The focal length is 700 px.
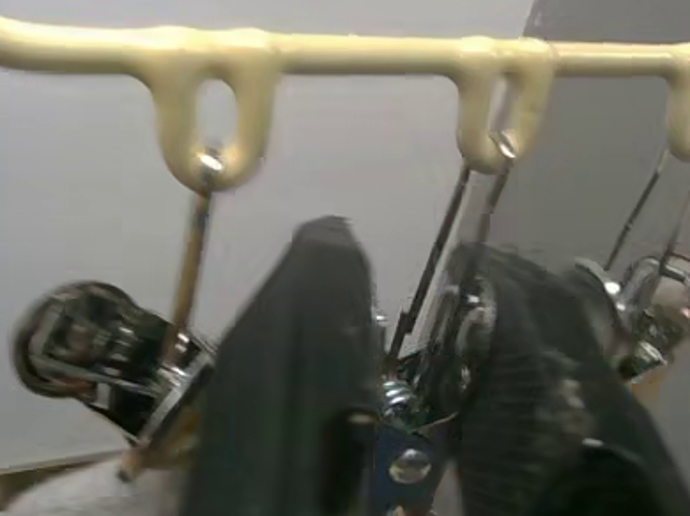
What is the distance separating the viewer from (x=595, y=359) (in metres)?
0.074

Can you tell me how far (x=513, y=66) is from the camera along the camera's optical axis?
0.338 feet

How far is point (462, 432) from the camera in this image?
0.268 ft

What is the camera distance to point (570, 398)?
0.225ft

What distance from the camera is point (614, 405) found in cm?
6.9

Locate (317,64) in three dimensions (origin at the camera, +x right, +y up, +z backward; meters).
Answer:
(-0.004, 0.032, -0.115)

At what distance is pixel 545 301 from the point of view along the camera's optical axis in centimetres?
8.2

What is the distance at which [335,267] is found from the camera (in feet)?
0.284

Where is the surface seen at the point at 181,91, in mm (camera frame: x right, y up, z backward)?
(-24, 24, -101)

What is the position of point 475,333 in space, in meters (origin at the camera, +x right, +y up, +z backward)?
(0.016, -0.009, -0.084)

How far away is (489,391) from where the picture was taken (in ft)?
0.259

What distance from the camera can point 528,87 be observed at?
0.367ft
